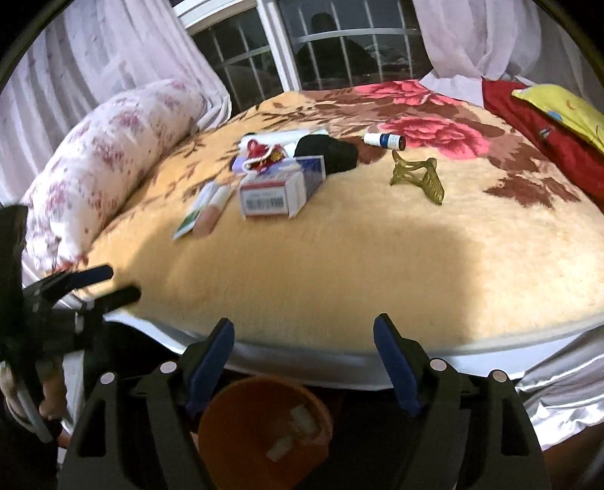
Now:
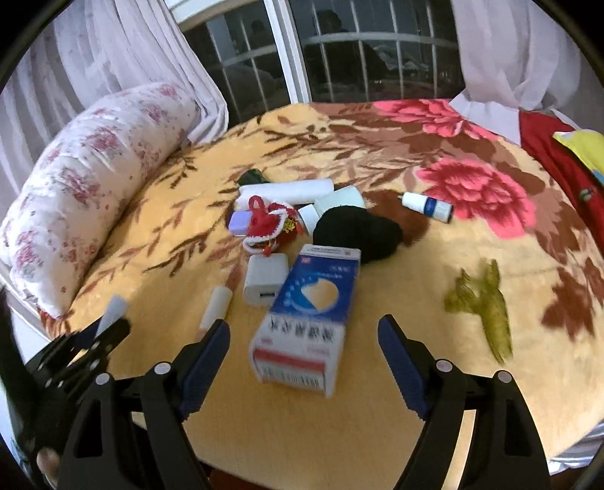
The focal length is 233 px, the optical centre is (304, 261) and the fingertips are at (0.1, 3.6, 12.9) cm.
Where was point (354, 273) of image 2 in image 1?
[315, 161]
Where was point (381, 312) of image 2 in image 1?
[339, 188]
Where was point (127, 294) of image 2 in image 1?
[147, 219]
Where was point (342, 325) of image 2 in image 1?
[302, 174]
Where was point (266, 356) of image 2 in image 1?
[248, 187]
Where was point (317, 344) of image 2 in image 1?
[282, 178]
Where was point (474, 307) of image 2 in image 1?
[414, 180]
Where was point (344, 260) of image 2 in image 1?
[311, 158]
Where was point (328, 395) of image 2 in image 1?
[291, 215]
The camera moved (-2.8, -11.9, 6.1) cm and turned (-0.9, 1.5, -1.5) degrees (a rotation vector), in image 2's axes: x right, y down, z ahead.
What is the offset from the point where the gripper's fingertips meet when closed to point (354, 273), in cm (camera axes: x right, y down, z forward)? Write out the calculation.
In image 1: (315, 161)
Lens distortion: too large to triangulate
Depth ≈ 16.8 cm
Right of the camera = (x - centre x) × depth / focal length = (354 - 304) × 16.8 / 233 = 3.6 cm
Down from the camera = (y - centre y) × depth / focal length = (273 - 261) × 16.8 / 233 = 0.9 cm
Offset = (right, down, depth) - fingertips = (3.6, 0.9, 16.8) - (0.1, 3.6, 12.9) = (3.5, -2.7, 3.9) cm
Between the fingers? no
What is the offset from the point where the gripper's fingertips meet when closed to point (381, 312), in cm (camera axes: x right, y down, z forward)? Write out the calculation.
In image 1: (339, 188)
Lens distortion: small
Without the rotation = (339, 188) rotated by (0.9, -1.5, 1.5) degrees = (335, 185)
Parallax in y = 185 - 312 = -127 px
Pixels from centre = 185 - 261 = -76 px
Depth = (focal length × move down - pixels from centre × move ahead) / parallax = (233 × (-11.9) - (-76) × 6.1) / (-127) = (-2772.7 - (-463.6)) / (-127) = -2309.1 / (-127) = 18.2 cm
Right of the camera ≈ 6.4 cm
Down from the camera ≈ 4.2 cm
Offset = (right, down, depth) - fingertips = (6.4, 4.2, 18.2) - (0.1, 3.6, 12.9) = (6.3, 0.6, 5.3) cm
Between the fingers? no
